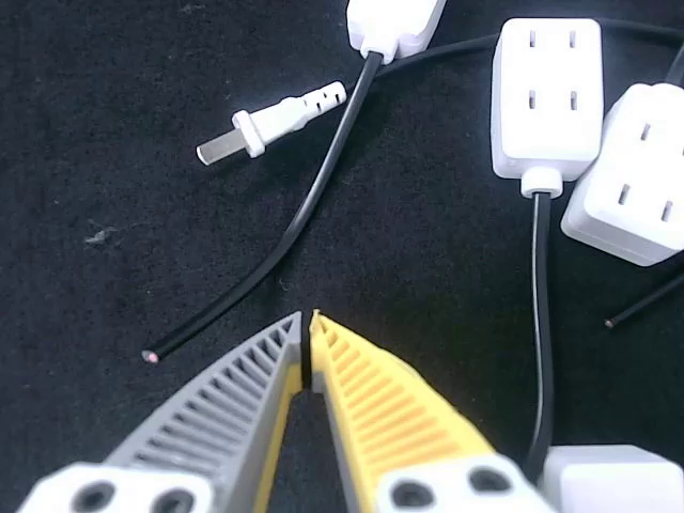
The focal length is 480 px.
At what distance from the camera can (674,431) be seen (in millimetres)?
137

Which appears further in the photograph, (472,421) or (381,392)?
(472,421)

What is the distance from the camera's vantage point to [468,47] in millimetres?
175

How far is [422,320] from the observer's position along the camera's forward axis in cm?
15.1

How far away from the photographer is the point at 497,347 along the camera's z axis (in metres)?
0.147

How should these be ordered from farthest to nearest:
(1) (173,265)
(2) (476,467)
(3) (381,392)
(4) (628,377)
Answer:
(1) (173,265)
(4) (628,377)
(3) (381,392)
(2) (476,467)

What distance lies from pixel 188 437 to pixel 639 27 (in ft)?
0.637

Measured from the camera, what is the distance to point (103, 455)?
149 millimetres

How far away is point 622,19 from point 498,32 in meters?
0.044

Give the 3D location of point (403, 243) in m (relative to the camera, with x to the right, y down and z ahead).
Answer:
(0.024, -0.002, 0.159)

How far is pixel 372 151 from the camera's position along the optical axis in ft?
0.552

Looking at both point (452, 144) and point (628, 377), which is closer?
point (628, 377)

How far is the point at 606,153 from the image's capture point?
141 millimetres

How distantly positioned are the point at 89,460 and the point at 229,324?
0.190 ft

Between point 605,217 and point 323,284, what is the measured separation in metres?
0.084

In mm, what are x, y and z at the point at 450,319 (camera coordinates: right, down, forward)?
(37, 21, 151)

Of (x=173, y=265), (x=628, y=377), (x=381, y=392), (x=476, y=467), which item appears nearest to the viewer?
(x=476, y=467)

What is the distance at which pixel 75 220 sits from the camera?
0.559ft

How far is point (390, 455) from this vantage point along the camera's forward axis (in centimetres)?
8.2

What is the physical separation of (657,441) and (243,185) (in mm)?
148

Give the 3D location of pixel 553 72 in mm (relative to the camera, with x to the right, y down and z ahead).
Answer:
(67, -54, 148)

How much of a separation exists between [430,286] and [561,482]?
0.205 feet
